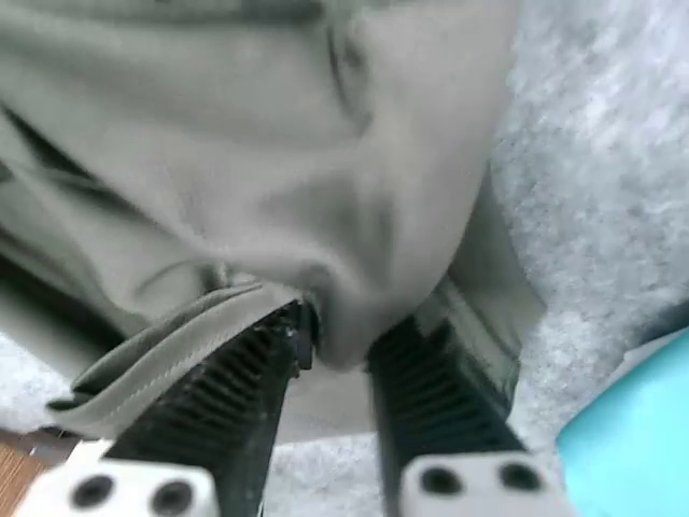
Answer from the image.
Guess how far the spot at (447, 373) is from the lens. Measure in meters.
It's roughly 0.104 m from the lens.

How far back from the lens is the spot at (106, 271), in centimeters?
Somewhere near 13.7 cm.

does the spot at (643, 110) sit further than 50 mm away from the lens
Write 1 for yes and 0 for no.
1

